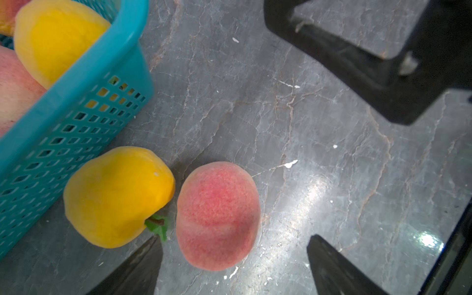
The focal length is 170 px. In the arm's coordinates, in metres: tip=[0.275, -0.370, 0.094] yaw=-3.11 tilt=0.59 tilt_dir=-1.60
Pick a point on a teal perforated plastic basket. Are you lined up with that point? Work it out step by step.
Teal perforated plastic basket: pixel (97, 96)
Spot straight below the gripper: (233, 231)
Gap right in the image ≈ -0.092 m
Gap up in the image ≈ 0.086 m
Image right, in the arm's axes = (cos(yaw), sin(yaw)) = (cos(-3.11), sin(-3.11)) = (-1.000, -0.032)
Image up, in the arm's axes = (-sin(yaw), cos(yaw)) = (0.032, -1.000)
Move = gap right × image right + gap up × image up = -0.092 × (-1.000, -0.032) + 0.086 × (0.032, -1.000) = (0.095, -0.083) m
Goal = tip + move = (0.275, -0.370) + (0.095, -0.083) = (0.370, -0.453) m
Distance to move = √(0.095² + (-0.083)²) = 0.126 m
Lined up (within 0.02 m)? 0.126 ≥ 0.02, so no
